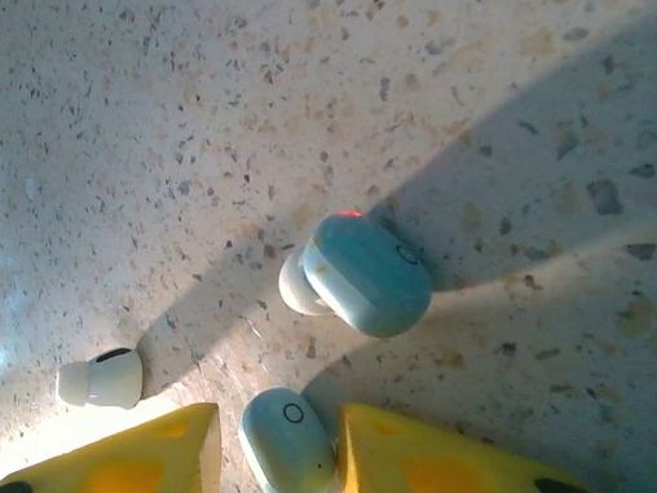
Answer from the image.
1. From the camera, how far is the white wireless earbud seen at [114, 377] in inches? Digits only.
5.2
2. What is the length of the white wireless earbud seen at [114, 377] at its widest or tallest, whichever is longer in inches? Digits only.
0.8
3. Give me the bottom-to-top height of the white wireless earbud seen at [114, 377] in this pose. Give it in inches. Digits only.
0.8
